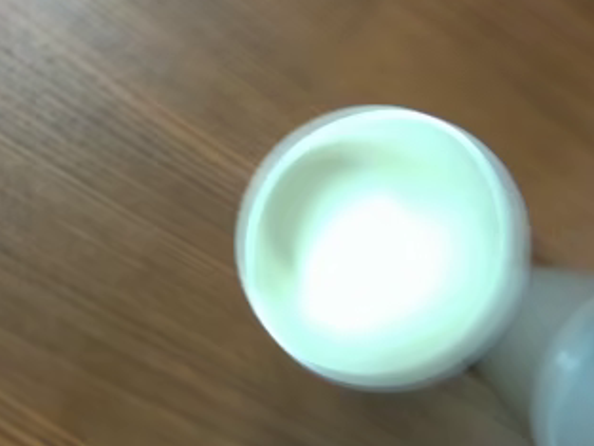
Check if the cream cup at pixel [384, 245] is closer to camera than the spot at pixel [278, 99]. Yes
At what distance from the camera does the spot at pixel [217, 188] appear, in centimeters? 24.9
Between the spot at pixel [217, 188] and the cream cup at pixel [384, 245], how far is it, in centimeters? 9.2
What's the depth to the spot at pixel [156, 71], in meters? 0.242
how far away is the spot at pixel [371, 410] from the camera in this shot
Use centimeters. 26.7
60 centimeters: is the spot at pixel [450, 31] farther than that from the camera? No
